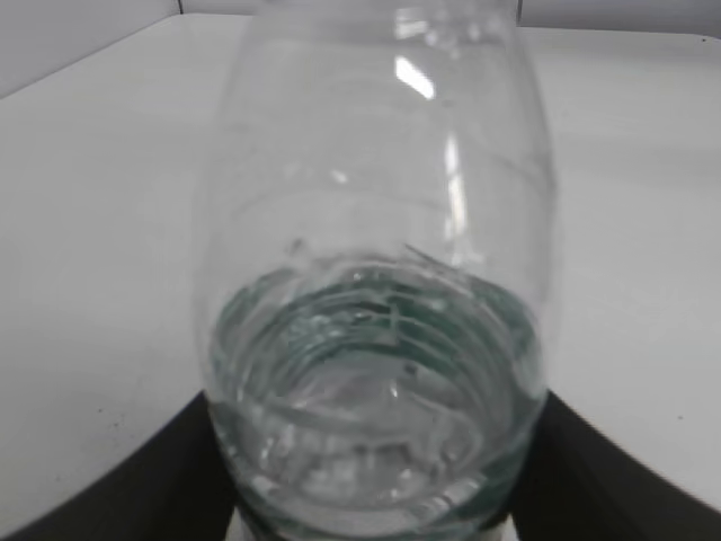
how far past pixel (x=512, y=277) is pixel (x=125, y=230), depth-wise 0.041 meters.
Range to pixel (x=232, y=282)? 0.262 meters.
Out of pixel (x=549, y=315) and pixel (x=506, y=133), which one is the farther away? Pixel (x=506, y=133).
